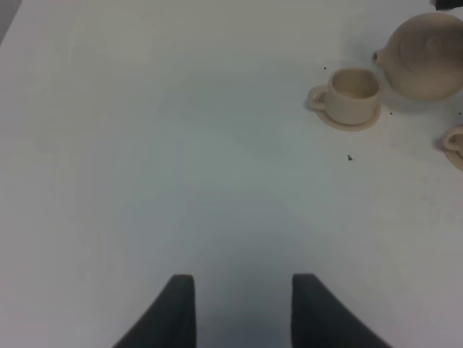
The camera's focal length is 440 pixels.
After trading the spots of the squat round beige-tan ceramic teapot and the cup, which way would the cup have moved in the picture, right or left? right
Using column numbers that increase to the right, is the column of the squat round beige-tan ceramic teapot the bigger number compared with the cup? yes
